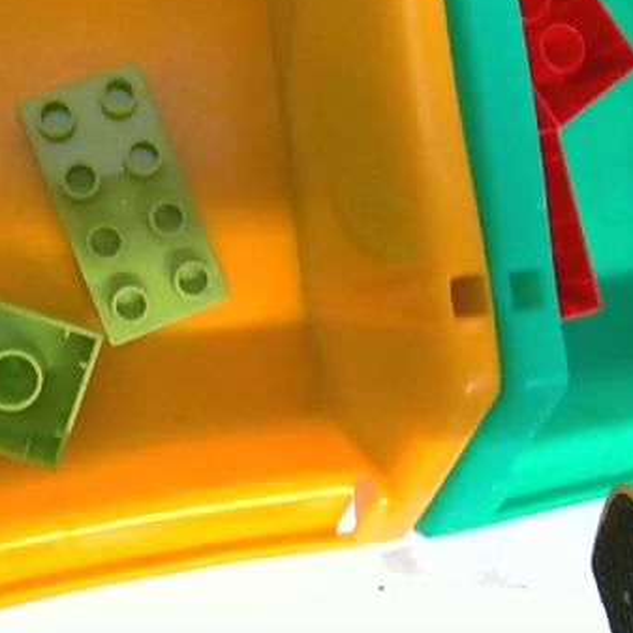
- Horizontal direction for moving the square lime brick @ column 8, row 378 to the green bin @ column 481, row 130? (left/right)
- Right
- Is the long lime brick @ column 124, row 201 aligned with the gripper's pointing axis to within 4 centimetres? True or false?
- True
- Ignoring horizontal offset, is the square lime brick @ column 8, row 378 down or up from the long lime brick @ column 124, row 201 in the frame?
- Down
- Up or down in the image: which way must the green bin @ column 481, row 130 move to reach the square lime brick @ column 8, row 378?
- Down
